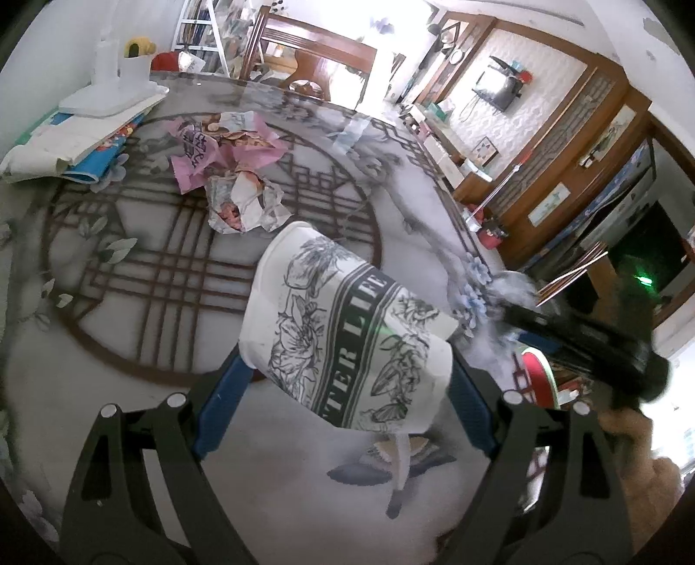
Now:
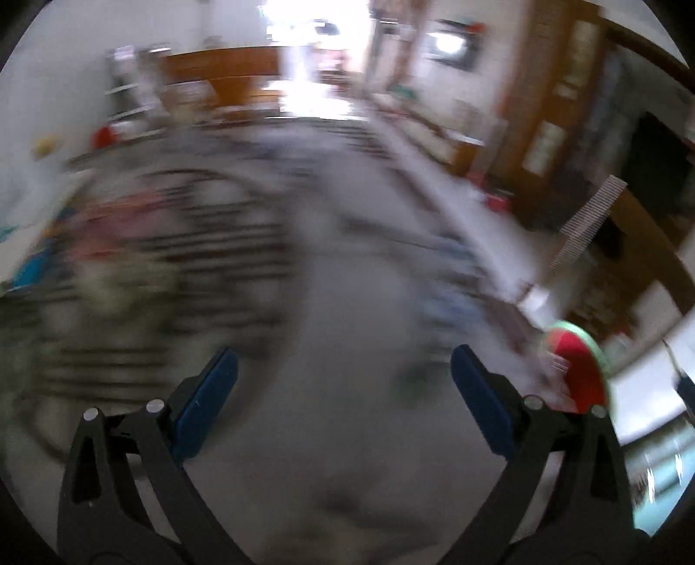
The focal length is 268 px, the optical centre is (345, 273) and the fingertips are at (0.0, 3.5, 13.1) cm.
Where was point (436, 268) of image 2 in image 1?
[467, 275]
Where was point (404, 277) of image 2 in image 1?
[447, 274]
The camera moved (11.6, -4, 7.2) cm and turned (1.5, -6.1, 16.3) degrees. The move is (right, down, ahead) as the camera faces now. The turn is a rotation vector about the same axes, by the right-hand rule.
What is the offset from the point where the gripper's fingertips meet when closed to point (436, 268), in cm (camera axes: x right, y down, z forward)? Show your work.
In image 1: (467, 275)
Lens distortion: too large to triangulate
Depth ≈ 28.5 cm
Right of the camera ≈ 10.1 cm
Down from the camera ≈ -0.5 cm
From the fingertips = (right, down, depth) - fingertips = (10.1, -0.5, 28.5) - (0.0, 3.5, 13.1) = (10.1, -4.0, 15.4) cm
Between the fingers? no
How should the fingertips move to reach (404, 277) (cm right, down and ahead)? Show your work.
In image 1: (447, 274)
Lens distortion: too large to triangulate
Depth ≈ 26.8 cm
Right of the camera = (x - centre x) × depth / focal length = (404 - 345) × 26.8 / 268 = 5.9 cm
Down from the camera = (y - centre y) × depth / focal length = (277 - 273) × 26.8 / 268 = 0.4 cm
From the fingertips = (right, down, depth) - fingertips = (5.9, 0.4, 26.8) - (0.0, 3.5, 13.1) = (5.9, -3.1, 13.7) cm
Between the fingers? no
